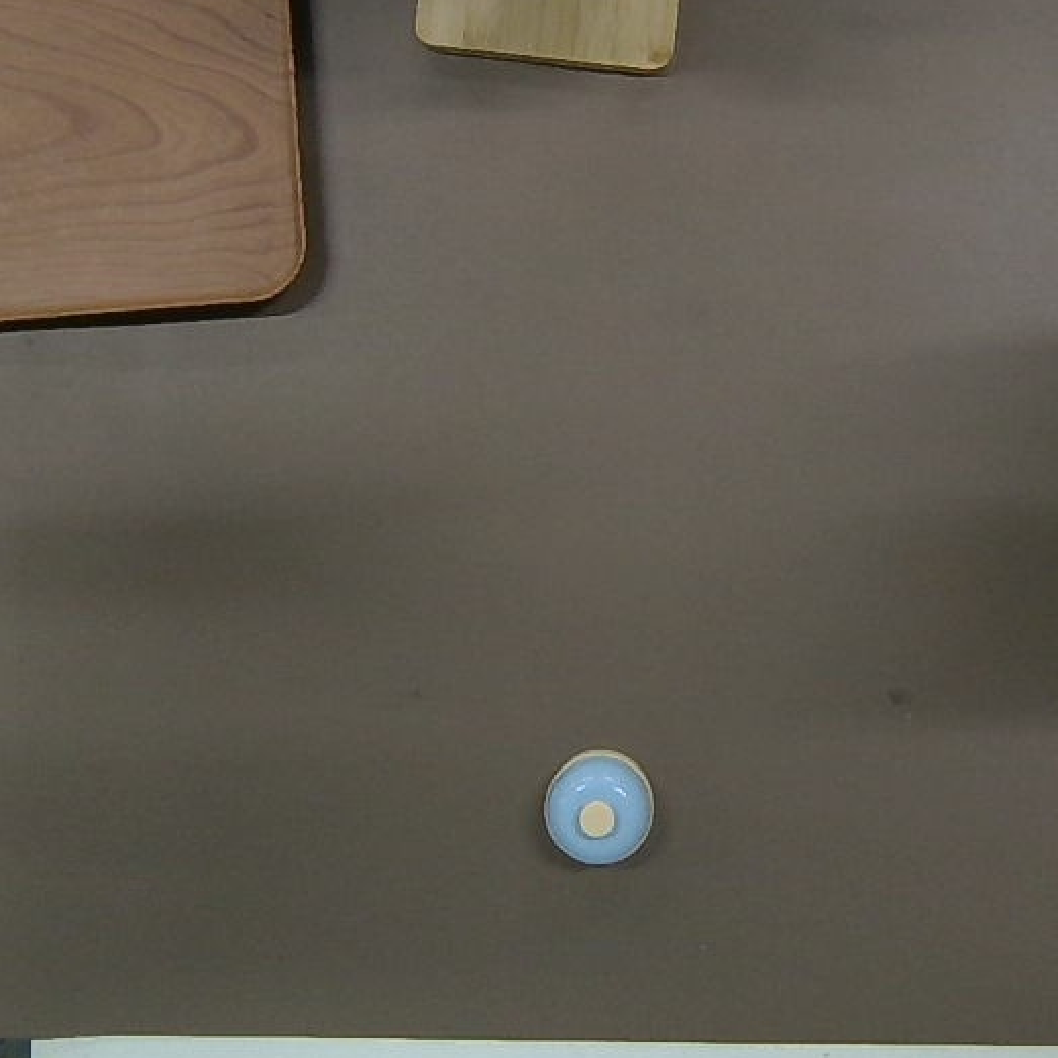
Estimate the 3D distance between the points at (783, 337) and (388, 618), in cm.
29.6
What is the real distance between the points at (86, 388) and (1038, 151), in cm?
60.6
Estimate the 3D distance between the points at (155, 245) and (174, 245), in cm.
1.1
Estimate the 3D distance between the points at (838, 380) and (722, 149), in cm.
16.2
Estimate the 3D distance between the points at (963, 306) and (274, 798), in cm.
51.4
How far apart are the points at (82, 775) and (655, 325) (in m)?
0.435
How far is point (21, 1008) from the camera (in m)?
0.811
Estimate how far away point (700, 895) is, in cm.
82.6
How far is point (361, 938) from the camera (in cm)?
81.8
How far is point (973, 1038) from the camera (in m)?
0.818
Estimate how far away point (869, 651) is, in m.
0.842
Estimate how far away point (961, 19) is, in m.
0.877
